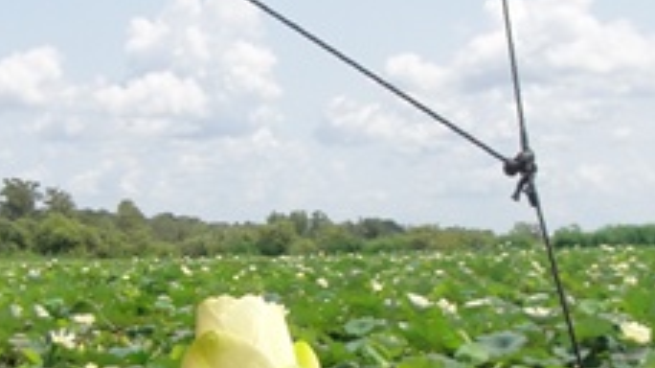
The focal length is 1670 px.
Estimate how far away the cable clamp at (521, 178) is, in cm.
117.9
